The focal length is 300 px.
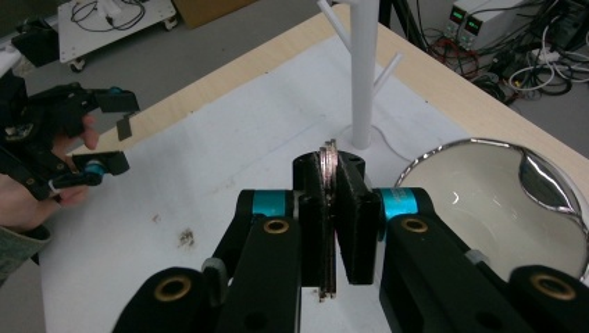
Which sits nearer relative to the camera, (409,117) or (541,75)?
(409,117)

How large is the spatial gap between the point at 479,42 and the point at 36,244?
4.919 feet

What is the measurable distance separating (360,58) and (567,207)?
171 mm

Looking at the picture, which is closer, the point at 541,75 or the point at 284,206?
the point at 284,206

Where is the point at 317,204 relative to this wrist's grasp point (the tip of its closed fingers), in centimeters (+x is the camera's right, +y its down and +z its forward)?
(-0.3, 0.4, -3.3)

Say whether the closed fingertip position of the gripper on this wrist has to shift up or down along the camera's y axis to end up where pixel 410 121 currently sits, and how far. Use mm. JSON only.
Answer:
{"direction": "up", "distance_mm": 62}

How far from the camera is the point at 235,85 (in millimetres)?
492

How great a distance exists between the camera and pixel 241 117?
1.402 feet

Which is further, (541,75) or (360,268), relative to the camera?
(541,75)

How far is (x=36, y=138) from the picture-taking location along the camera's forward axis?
0.279m

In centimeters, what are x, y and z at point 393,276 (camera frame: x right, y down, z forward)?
(2.3, 2.6, 7.1)

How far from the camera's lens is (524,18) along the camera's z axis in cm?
127.1

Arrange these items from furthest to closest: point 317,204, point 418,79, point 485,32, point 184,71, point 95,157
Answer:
1. point 184,71
2. point 485,32
3. point 418,79
4. point 95,157
5. point 317,204

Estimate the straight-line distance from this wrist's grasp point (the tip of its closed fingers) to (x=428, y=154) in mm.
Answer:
169

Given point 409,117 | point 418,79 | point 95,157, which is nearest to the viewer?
point 95,157

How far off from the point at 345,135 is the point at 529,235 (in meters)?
0.201

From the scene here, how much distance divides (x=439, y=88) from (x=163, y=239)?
406mm

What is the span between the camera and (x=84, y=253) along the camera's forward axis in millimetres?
357

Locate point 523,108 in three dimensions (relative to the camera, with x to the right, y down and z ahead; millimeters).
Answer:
(838, -210, 1096)

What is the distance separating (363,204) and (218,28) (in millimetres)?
1820

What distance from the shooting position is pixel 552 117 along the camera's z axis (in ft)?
3.477

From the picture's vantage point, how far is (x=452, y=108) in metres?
0.394

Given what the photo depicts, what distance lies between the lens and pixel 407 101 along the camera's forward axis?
0.388 meters

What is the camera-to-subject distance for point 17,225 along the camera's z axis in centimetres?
31.0

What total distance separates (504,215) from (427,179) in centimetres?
6.7

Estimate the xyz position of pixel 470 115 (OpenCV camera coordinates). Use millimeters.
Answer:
(225, -64, 384)

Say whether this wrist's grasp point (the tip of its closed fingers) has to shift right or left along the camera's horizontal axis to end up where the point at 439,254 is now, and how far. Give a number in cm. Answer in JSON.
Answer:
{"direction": "right", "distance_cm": 2.0}
